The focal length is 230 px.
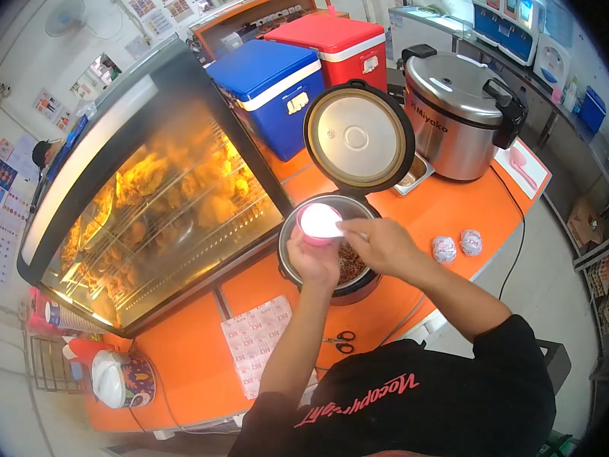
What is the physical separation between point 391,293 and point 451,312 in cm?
35.6

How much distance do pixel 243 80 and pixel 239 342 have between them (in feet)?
2.876

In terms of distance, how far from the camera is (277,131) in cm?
78.5

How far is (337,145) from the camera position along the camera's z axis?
54.1 centimetres

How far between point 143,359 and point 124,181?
2.409 ft

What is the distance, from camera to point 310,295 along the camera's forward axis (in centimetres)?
40.2

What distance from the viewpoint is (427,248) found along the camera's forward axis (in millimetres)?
785

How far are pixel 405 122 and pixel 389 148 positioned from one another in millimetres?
75

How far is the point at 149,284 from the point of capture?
0.717 meters

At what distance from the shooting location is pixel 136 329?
26.82 inches

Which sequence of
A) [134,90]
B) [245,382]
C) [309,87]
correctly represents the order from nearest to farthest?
[134,90] → [245,382] → [309,87]

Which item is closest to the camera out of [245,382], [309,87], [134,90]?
[134,90]

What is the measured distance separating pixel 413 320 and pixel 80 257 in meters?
1.064

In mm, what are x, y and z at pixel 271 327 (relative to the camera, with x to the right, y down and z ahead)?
(-101, 312, 689)

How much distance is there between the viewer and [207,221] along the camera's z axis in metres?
0.680

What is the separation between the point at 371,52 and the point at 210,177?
0.755 meters

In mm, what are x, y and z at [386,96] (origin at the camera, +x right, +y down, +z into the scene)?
(170, -265, 396)

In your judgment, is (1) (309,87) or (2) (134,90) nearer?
(2) (134,90)

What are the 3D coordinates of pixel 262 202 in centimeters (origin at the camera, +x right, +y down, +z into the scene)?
(-13.4, -8.3, 73.9)

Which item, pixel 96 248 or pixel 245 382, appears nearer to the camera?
pixel 96 248

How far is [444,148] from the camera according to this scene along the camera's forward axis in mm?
638

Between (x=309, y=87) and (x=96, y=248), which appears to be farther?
(x=309, y=87)

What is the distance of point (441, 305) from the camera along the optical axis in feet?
1.001
